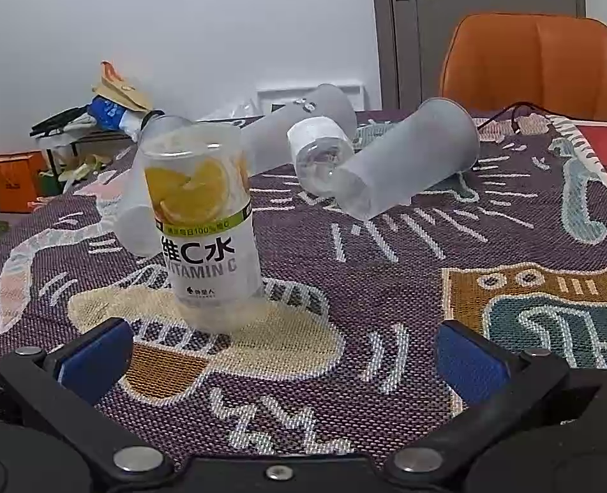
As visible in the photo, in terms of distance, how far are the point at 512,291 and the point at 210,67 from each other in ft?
6.21

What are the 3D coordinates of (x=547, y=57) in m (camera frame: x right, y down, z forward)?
(0.524, -0.387, 0.858)

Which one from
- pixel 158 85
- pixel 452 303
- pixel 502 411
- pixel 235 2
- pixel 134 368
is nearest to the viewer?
pixel 502 411

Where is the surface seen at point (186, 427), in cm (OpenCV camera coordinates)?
(-6.4, 10.1, 24.6)

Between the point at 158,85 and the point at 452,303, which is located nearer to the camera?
the point at 452,303

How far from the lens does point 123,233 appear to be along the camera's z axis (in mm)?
402

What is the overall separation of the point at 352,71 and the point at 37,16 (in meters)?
1.57

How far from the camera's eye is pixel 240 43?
1.86m

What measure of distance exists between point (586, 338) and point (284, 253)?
24.4 centimetres

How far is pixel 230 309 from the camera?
0.985 feet

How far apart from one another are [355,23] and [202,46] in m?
0.67

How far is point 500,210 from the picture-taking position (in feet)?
1.37

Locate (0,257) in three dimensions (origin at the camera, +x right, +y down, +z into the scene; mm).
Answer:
(-323, 17, 438)

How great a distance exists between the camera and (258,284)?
0.31 metres

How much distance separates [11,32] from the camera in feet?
6.41

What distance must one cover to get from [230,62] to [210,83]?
0.14m

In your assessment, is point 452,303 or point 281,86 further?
point 281,86

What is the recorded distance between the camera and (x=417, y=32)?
5.529 feet

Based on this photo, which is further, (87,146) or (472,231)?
(87,146)

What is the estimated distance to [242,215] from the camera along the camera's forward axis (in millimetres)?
279

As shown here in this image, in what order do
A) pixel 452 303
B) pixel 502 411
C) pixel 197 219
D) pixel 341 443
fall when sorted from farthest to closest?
pixel 452 303 → pixel 197 219 → pixel 341 443 → pixel 502 411

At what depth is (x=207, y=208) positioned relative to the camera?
263mm

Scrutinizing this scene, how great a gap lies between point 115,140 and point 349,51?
1111 millimetres
